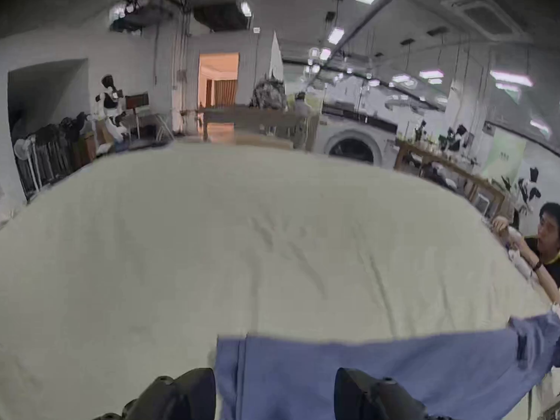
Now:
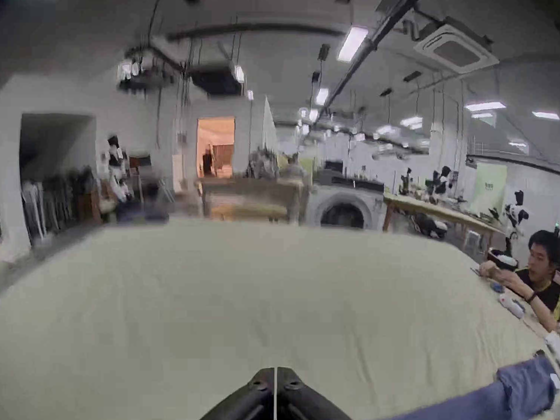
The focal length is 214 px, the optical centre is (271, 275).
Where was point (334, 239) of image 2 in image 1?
[344, 166]
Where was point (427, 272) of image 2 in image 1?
[439, 211]
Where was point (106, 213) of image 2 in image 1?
[102, 154]
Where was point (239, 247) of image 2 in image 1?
[243, 164]
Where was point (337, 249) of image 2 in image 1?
[348, 175]
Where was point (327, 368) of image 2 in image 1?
[339, 279]
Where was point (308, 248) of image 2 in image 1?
[317, 170]
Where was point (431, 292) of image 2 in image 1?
[443, 229]
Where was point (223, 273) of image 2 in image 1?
[226, 185]
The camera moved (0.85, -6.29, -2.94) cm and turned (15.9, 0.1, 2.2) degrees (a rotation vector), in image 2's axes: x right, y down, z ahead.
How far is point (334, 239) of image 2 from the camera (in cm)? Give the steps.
Same point in image 1: (344, 166)
Lens distortion: too large to triangulate
Depth: about 78.8 cm
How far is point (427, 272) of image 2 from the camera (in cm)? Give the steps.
Same point in image 1: (439, 211)
Lens distortion: too large to triangulate
Depth: about 60.9 cm
